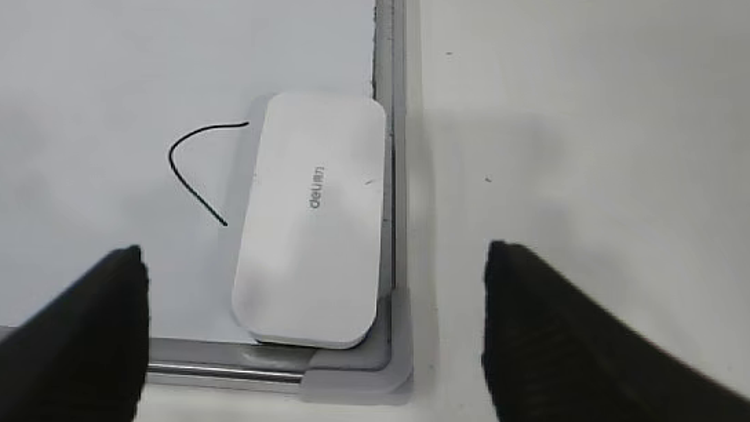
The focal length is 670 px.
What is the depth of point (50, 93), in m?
0.38
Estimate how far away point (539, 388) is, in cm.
9.5
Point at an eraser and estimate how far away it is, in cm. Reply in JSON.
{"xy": [310, 235], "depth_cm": 29.6}
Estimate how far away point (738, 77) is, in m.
0.41
